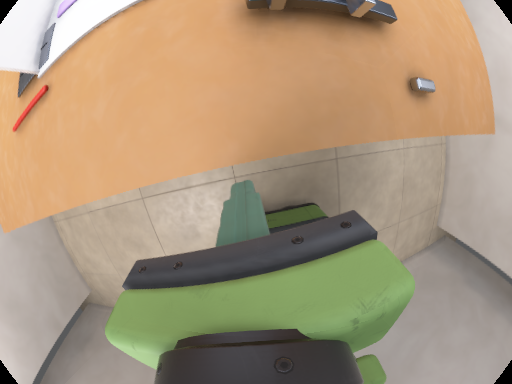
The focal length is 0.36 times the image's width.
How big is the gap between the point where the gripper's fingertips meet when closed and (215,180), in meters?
0.838

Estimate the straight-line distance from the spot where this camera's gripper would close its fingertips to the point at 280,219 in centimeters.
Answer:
72.3

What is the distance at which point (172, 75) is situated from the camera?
5.84 inches

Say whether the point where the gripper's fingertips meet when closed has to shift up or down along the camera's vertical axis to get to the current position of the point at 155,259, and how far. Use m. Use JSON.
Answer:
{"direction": "down", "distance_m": 0.032}

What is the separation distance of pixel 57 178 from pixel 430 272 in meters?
2.221

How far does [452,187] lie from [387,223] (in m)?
0.863

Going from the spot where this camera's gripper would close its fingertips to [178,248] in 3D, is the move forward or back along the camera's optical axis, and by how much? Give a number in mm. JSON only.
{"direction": "forward", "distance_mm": 923}

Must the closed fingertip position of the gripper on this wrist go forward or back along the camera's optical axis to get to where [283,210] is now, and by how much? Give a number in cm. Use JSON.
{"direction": "forward", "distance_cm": 78.5}

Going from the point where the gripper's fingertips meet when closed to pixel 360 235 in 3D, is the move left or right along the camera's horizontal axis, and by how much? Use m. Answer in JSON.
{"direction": "right", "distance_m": 0.050}

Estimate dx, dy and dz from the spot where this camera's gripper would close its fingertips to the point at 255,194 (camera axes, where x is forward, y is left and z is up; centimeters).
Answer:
(-4.3, -1.1, -0.2)

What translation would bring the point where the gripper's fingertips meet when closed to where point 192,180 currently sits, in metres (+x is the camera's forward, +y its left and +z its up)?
(0.800, 0.343, 0.065)

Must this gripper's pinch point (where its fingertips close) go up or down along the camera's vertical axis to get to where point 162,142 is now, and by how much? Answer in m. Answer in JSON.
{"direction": "up", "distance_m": 0.051}

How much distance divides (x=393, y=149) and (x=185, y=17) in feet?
4.412

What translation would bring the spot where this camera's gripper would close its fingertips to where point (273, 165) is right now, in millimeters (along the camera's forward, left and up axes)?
(804, -107, 144)

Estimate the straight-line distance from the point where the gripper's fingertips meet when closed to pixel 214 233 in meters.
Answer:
0.968

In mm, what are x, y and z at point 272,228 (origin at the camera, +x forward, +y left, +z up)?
(815, -74, -164)

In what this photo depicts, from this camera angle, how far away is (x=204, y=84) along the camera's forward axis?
0.155 meters

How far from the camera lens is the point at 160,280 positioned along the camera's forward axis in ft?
0.202

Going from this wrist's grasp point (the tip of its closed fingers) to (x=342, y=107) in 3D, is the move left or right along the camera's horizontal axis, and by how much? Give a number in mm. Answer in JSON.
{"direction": "right", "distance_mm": 104}

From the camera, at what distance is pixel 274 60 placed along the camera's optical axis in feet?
0.495
